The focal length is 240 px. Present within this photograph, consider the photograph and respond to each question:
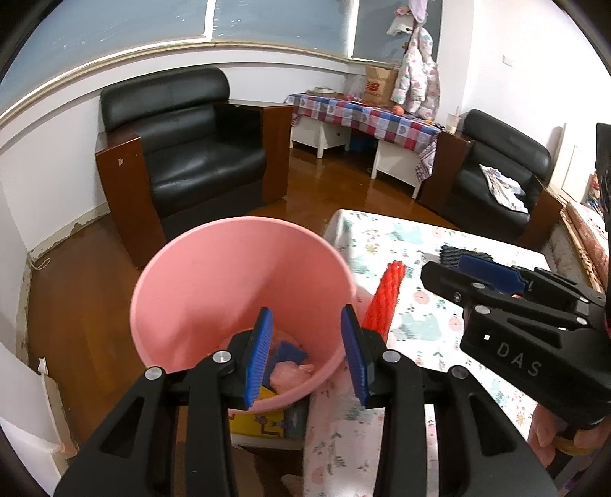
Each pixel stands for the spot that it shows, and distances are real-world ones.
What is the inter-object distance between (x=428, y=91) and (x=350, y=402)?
6.838ft

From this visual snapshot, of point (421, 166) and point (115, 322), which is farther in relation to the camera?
point (421, 166)

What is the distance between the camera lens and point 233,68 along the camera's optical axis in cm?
124.1

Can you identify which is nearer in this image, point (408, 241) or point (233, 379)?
point (233, 379)

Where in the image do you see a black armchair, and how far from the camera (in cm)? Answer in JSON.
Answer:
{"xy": [183, 153], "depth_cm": 95.5}

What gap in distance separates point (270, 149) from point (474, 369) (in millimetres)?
1128

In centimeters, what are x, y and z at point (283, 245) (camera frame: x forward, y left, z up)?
(29.6, 2.9, 0.8)

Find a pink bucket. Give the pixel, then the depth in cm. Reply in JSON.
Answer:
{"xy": [214, 291], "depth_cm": 31.9}

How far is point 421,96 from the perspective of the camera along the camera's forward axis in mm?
1300

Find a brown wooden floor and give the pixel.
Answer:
(76,306)

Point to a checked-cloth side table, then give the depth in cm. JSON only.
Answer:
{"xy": [367, 119], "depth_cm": 142.6}

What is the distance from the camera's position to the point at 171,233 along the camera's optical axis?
888mm

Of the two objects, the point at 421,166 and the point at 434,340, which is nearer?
the point at 434,340

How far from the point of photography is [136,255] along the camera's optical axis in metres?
0.810

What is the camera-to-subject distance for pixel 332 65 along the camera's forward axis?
177.5cm

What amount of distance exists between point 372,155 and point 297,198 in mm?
1187

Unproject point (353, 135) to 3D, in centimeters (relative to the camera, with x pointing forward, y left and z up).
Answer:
(205.5, -45.6, 112.7)

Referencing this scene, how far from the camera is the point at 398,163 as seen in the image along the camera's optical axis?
1.506m

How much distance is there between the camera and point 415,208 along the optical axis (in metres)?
1.439

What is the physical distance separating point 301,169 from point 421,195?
898 millimetres

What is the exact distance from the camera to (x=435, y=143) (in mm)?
1179

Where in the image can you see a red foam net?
(384,302)
